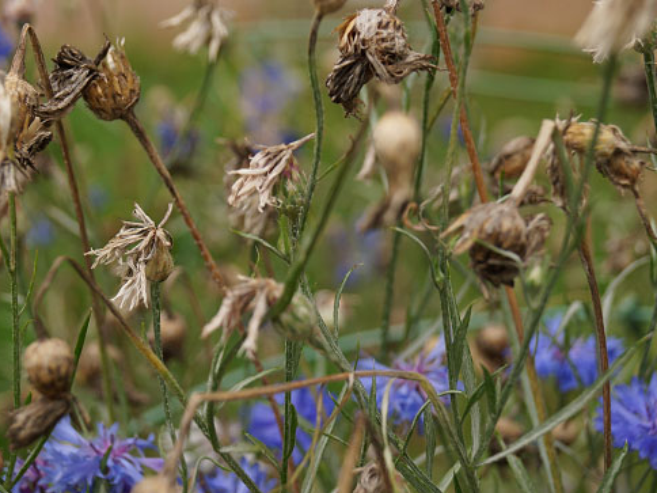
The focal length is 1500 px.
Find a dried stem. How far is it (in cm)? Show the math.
Location: (174, 194)
Opposite edges: (129, 112), (224, 288)
Span in pixels = sqrt((224 - 129)**2 + (288 - 112)**2) = 200 px
Real span ~ 4.9 cm
Depth = focal length * real span / span in pixels = 1500 * 4.9 / 200 = 36.8 cm
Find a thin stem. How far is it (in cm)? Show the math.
Location: (316, 113)
Opposite edges: (297, 235), (316, 10)
Span in pixels = sqrt((316 - 297)**2 + (235 - 10)**2) = 226 px
Real span ~ 4.9 cm
Depth = focal length * real span / span in pixels = 1500 * 4.9 / 226 = 32.5 cm
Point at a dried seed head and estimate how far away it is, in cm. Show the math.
Location: (371, 55)
Opposite edges: (330, 95), (402, 25)
Span in pixels = sqrt((402 - 330)**2 + (95 - 25)**2) = 100 px
Real span ~ 2.3 cm
Depth = focal length * real span / span in pixels = 1500 * 2.3 / 100 = 34.5 cm
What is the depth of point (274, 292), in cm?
31.0
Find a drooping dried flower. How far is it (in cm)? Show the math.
Location: (395, 166)
Opposite edges: (382, 226), (402, 112)
Span in pixels = sqrt((402 - 382)**2 + (226 - 112)**2) = 116 px
Real span ~ 2.5 cm
Depth = focal length * real span / span in pixels = 1500 * 2.5 / 116 = 32.3 cm
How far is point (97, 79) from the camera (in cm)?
36.1
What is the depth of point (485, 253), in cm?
31.8
